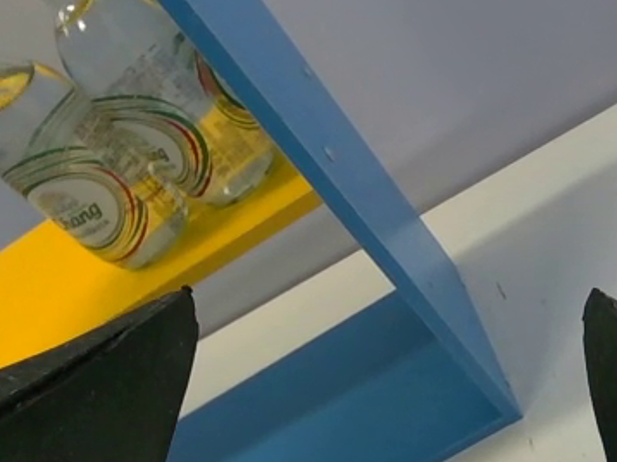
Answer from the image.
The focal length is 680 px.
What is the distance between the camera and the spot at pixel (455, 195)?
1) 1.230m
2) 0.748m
2)
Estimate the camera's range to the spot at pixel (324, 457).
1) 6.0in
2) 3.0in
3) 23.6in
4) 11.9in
3)
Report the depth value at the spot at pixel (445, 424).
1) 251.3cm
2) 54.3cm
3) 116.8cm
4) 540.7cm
2)
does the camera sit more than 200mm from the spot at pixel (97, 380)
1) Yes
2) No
2)
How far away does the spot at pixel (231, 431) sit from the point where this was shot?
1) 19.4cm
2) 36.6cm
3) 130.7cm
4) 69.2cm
4)
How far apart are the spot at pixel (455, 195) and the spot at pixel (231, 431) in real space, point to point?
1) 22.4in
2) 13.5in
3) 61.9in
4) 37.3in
2)
